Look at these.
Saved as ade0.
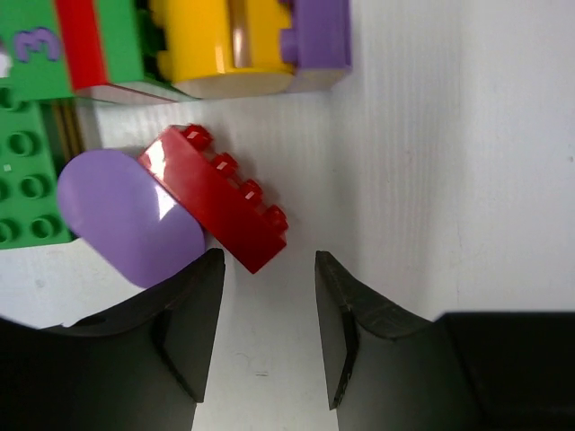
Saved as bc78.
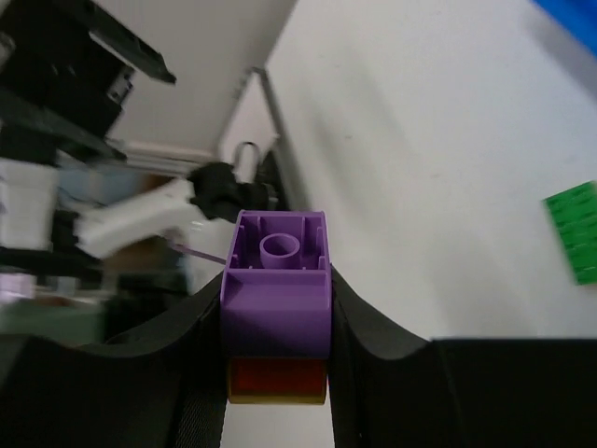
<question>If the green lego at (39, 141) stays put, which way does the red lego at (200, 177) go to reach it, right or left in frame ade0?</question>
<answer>left</answer>
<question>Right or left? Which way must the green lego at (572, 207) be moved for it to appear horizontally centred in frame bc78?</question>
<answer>left</answer>
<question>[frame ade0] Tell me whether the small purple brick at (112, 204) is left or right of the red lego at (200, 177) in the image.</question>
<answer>left</answer>
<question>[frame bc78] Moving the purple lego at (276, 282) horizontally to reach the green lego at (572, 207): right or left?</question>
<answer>right</answer>
